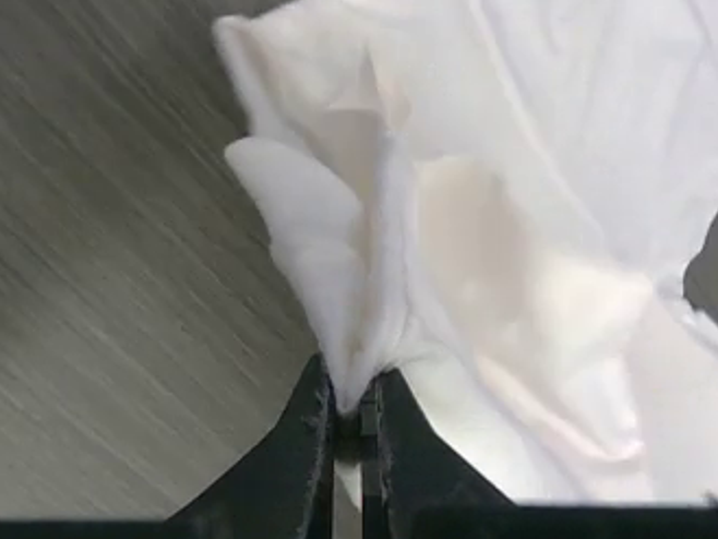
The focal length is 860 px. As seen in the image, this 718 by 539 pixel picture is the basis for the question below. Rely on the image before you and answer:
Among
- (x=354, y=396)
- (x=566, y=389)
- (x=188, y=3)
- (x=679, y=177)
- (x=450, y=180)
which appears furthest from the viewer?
(x=679, y=177)

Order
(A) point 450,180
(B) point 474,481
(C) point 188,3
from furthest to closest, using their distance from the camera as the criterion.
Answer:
(A) point 450,180 → (C) point 188,3 → (B) point 474,481

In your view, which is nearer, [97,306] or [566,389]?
[97,306]

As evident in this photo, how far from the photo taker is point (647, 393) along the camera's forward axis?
0.481 meters

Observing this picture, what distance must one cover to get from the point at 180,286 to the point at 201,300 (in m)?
0.011

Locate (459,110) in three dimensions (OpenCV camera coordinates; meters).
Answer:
(0.049, -0.077, 0.416)

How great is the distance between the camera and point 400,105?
1.311ft

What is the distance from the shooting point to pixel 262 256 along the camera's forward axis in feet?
1.211

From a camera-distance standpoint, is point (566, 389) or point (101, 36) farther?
point (566, 389)

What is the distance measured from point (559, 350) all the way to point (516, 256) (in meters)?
0.055

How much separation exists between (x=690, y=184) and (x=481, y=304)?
174mm

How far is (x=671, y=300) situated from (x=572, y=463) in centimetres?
12.1

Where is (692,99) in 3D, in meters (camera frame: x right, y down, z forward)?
(0.197, -0.100, 0.500)

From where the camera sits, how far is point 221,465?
0.363 meters

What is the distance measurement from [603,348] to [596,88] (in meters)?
0.140

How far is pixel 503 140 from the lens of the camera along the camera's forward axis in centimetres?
42.9

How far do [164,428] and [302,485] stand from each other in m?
0.273

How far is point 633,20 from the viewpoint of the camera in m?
0.474

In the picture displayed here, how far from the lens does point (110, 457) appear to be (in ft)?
1.113

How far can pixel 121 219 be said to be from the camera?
1.115 ft

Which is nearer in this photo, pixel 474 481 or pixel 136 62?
pixel 474 481

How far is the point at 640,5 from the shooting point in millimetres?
477

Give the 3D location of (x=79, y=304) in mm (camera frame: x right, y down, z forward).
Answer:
(-108, 14, 332)
